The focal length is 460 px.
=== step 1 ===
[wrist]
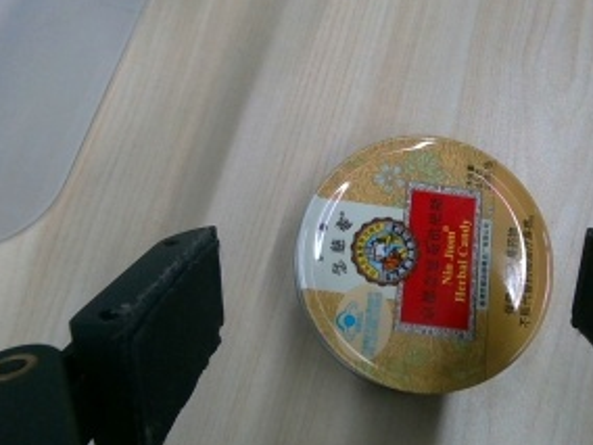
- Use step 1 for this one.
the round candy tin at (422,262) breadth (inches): 2.7
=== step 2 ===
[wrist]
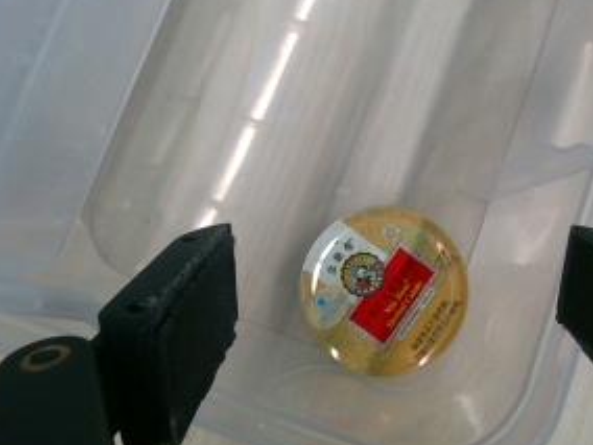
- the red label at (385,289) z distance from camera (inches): 7.4
